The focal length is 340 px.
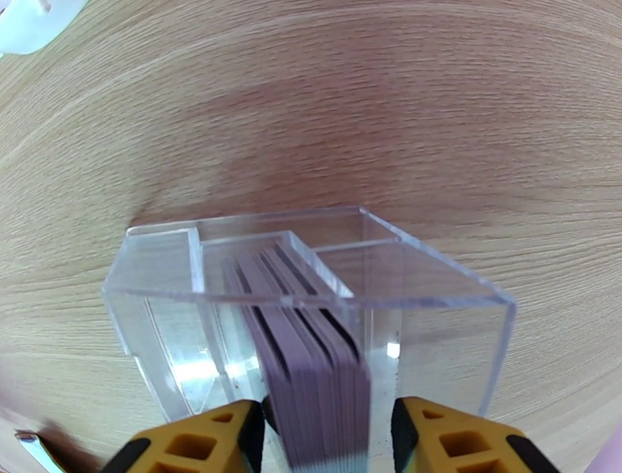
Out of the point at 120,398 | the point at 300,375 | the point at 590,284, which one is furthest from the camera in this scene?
the point at 120,398

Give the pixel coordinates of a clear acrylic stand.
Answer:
[425,315]

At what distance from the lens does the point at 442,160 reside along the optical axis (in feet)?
0.363

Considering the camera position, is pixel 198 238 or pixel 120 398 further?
pixel 120 398

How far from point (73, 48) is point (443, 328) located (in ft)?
0.661

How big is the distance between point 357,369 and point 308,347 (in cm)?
1.2

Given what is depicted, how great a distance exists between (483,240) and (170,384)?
0.524 ft

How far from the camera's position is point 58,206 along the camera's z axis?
118 mm

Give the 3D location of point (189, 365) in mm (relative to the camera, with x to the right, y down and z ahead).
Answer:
(-57, 60, 142)

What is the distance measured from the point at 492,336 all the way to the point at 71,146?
0.205m

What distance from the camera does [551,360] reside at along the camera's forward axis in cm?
14.3

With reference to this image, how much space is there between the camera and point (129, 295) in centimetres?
13.0

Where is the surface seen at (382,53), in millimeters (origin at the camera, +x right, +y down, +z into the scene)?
(23, -61, 99)

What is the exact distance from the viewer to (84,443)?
0.182 meters

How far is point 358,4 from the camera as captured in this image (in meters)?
0.093

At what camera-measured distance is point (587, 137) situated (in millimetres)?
103

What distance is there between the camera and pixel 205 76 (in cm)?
10.2

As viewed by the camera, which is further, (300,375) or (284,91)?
(284,91)

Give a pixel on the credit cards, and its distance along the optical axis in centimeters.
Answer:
(313, 355), 7.2 centimeters
